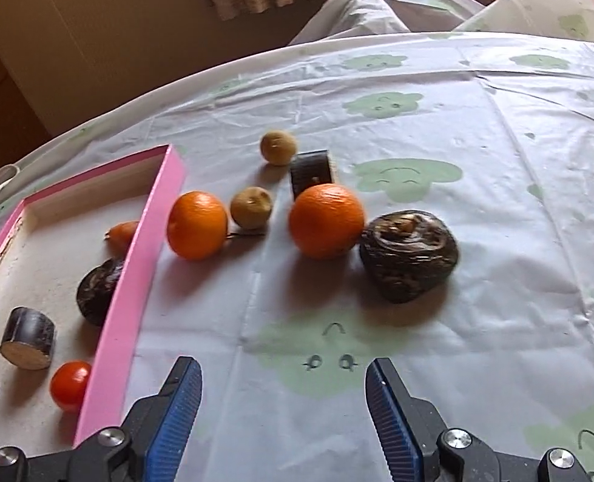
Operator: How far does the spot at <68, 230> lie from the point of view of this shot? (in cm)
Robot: 28.8cm
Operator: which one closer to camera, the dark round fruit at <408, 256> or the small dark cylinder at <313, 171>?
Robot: the dark round fruit
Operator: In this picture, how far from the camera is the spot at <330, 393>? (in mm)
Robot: 145mm
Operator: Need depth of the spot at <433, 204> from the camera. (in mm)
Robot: 205mm
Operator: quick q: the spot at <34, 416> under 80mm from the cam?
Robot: no
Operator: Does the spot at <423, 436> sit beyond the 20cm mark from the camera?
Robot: no
